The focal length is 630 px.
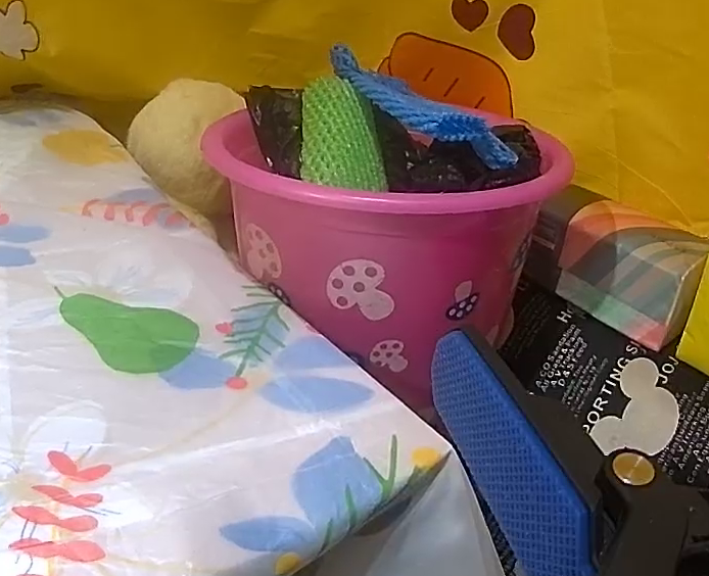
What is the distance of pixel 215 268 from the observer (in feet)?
1.26

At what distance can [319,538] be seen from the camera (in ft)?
0.78

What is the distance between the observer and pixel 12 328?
0.30 metres

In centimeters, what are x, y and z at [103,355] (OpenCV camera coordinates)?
(-12.3, 3.7, 29.9)

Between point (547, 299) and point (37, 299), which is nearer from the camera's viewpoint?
point (37, 299)

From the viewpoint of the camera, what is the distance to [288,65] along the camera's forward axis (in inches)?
28.47

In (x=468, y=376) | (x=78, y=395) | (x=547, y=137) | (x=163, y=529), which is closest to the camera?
(x=468, y=376)

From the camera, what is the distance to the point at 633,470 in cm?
8.3

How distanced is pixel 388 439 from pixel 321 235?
0.11 m

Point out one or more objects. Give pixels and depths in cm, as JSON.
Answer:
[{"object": "pink bucket", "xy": [380, 264], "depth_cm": 33.1}, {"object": "floral cover", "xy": [12, 366], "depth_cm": 28.0}, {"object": "trash", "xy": [344, 141], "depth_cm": 36.9}]

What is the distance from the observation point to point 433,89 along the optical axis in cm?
62.1

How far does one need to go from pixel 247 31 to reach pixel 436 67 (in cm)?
24.1

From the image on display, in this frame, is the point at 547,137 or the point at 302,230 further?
the point at 547,137

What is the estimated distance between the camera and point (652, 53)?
44.7 cm

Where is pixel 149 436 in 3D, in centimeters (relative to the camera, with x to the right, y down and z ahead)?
(-8.5, 6.7, 26.1)

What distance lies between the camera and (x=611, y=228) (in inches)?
18.02

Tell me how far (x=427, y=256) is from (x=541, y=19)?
0.32 metres

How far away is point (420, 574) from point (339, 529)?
0.238 ft
